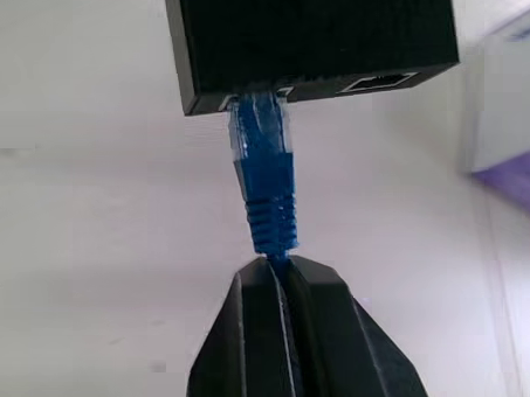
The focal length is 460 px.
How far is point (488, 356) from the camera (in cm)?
23.0
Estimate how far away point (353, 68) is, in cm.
8.0
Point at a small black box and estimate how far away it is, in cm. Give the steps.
Pixel: (309, 30)
Edges: (172, 39), (450, 3)
Size in the image = sqrt((450 - 172)**2 + (39 - 3)**2) = 280 px
Actual size ~ 5.0 cm
Distance from the camera = focal length * actual size / size in the image = 460 * 5.0 / 280 = 8.2 cm
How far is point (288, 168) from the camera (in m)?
0.092
